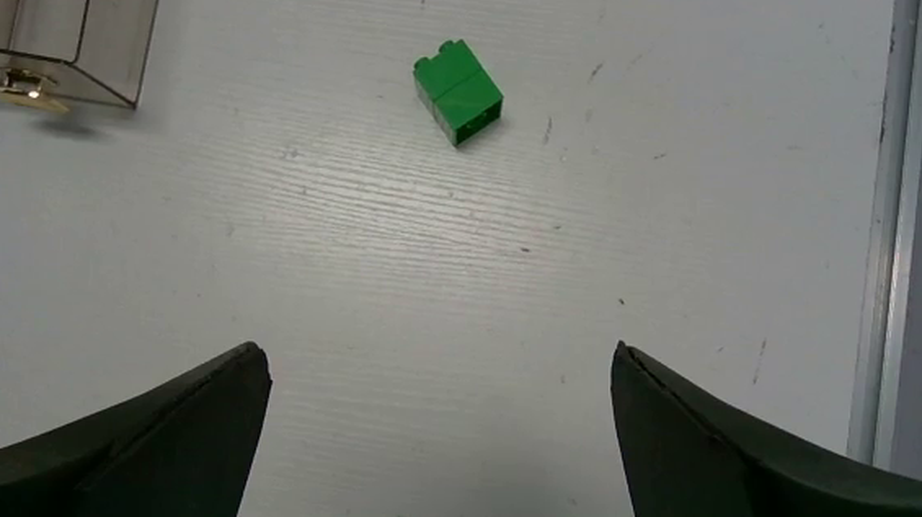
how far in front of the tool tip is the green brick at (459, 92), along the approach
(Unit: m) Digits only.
0.204

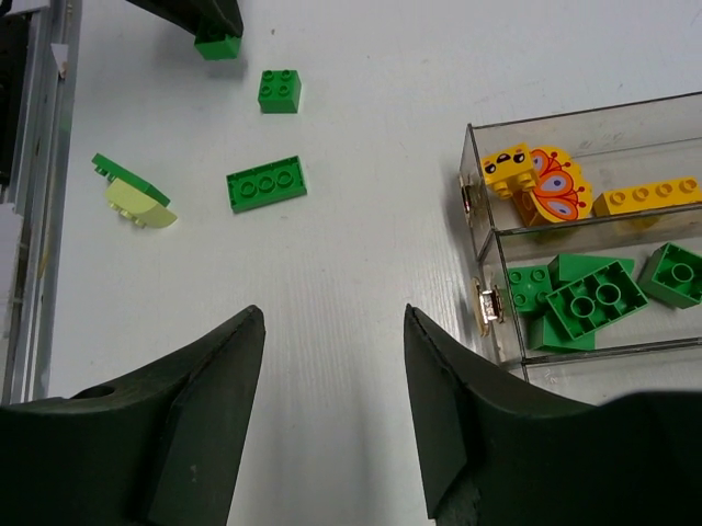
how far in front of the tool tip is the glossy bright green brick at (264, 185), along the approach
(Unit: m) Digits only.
0.201

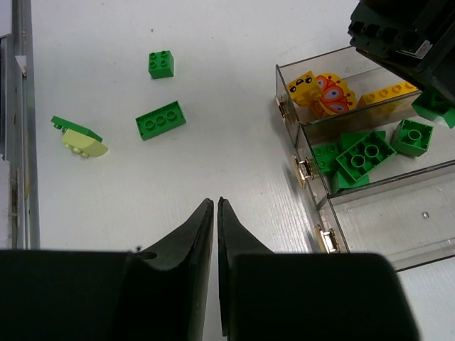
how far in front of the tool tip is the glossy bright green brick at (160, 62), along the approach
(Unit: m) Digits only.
0.289

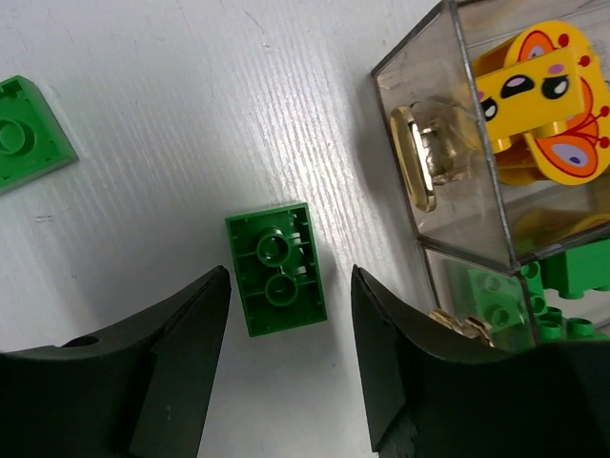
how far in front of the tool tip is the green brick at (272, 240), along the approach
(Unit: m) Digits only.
0.006

